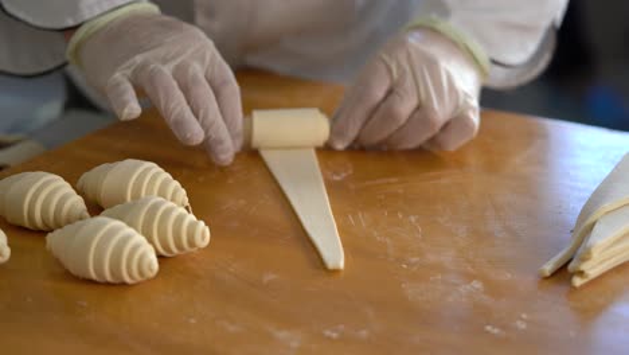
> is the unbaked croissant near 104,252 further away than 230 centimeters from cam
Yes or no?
No.
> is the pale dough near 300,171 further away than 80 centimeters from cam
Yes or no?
Yes.
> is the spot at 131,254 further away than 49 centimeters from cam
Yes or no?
Yes.
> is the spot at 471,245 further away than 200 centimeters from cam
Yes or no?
No.
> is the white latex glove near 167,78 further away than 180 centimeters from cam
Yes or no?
No.
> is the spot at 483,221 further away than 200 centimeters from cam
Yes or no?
No.
